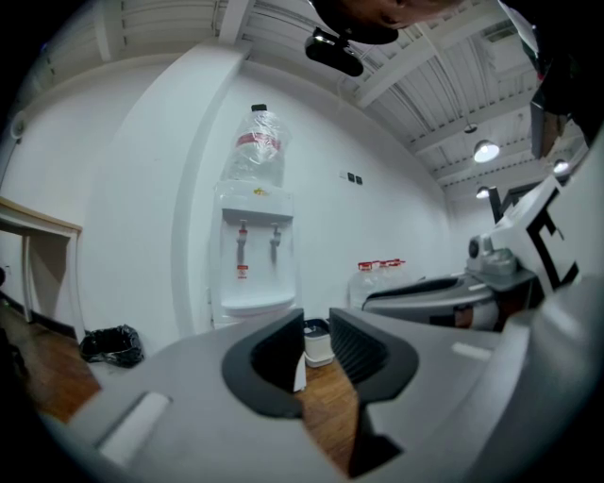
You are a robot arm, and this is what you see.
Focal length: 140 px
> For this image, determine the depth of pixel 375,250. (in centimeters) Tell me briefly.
135.6 cm.
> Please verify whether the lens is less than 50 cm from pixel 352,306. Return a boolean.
False
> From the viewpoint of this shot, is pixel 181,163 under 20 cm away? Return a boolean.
False
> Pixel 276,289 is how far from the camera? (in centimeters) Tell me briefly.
Looks like 46.4 cm.
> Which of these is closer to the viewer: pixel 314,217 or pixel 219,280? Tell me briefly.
Pixel 219,280 is nearer.
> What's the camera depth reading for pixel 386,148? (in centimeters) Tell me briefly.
Maybe 189.4 cm.
